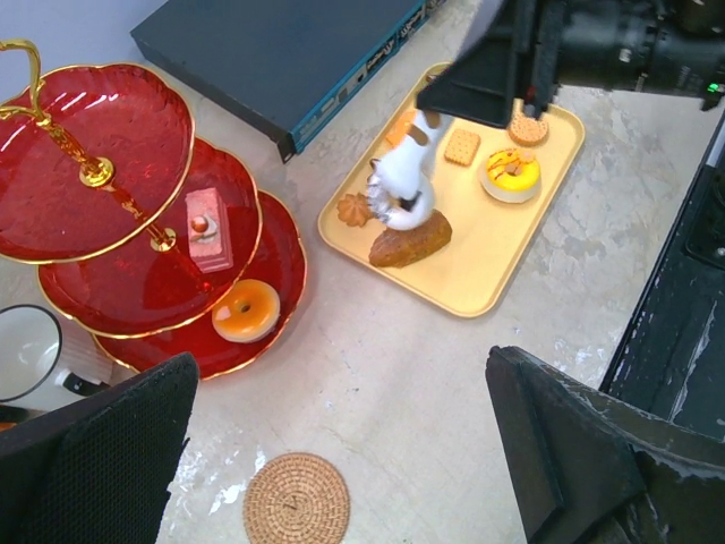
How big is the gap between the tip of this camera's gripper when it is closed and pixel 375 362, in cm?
36.5

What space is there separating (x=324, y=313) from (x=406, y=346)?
95 millimetres

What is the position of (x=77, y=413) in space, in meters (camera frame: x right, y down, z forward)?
(-0.055, 0.027, 0.095)

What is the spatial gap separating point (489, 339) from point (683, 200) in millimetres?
293

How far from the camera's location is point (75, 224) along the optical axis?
12.84 inches

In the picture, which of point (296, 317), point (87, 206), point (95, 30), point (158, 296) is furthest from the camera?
point (95, 30)

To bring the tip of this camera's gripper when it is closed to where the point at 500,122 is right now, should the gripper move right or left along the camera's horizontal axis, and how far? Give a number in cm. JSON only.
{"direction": "right", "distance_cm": 10.2}

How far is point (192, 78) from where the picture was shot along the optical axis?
2.082 feet

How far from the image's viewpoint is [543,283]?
527mm

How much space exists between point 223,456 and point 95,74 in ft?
1.152

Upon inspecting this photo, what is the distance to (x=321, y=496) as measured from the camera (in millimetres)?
456

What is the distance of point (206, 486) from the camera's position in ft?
1.539

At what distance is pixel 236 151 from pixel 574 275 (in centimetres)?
43.3

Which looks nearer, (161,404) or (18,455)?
(18,455)

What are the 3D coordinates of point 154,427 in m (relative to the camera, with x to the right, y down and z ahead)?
(-0.050, 0.038, 0.118)

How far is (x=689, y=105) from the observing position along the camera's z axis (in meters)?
0.608

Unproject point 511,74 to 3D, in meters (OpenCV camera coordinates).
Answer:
(0.099, -0.131, 0.319)

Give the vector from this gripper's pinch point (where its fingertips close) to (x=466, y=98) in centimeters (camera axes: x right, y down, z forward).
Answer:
(7.9, -15.2, 20.2)

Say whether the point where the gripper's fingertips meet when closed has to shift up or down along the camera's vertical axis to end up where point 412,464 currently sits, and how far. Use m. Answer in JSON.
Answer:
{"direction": "down", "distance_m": 0.159}

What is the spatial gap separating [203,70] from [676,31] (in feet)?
1.721

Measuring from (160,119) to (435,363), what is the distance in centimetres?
33.5

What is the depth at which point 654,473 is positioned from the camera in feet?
0.212

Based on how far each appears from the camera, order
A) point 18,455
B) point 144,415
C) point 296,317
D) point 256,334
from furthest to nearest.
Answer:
1. point 296,317
2. point 256,334
3. point 144,415
4. point 18,455

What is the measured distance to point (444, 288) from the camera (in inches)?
20.86

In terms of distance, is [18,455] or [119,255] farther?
[119,255]

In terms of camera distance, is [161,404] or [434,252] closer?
[161,404]

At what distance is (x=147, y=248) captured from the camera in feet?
1.463
